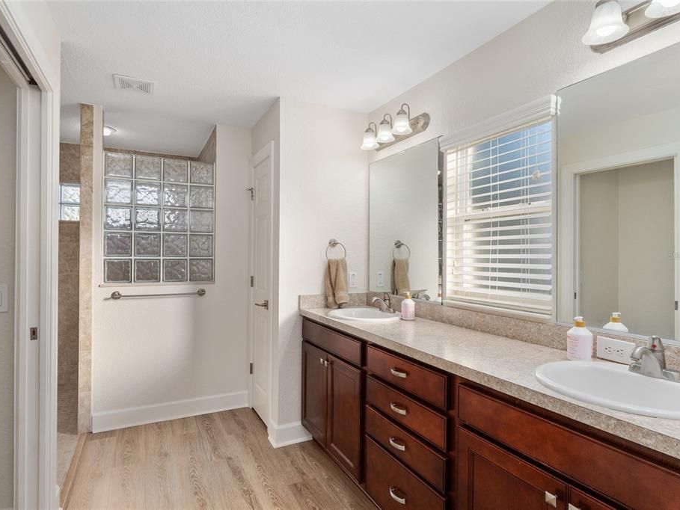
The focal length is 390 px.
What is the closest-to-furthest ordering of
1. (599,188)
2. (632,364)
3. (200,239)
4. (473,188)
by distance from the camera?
(632,364), (599,188), (473,188), (200,239)

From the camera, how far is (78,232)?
3.36m

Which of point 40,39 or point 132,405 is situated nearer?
point 40,39

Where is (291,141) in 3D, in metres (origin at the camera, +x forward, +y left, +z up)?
(2.60, 0.33, 0.76)

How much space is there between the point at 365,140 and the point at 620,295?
1700mm

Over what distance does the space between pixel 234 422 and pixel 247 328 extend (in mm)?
717

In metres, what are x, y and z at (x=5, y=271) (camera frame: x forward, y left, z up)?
(1.60, 1.41, -0.07)

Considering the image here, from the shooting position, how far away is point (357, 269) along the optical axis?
2.84 m

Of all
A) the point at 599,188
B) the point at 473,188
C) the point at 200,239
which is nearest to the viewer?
the point at 599,188

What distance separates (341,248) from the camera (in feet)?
9.13

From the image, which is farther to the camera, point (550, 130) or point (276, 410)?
point (276, 410)

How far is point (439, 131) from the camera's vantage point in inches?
89.9

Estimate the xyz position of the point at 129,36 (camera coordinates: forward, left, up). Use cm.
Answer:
(186, 103, 106)

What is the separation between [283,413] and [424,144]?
6.44 ft

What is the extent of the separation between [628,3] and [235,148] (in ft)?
8.49

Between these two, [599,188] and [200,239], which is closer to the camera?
[599,188]

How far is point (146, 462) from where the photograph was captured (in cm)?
233

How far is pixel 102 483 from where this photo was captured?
83.0 inches

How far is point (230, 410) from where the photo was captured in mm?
3121

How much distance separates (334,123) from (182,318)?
1.87 meters

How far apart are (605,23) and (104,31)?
6.86ft

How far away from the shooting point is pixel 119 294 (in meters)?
2.78

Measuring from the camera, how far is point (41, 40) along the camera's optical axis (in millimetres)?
1541
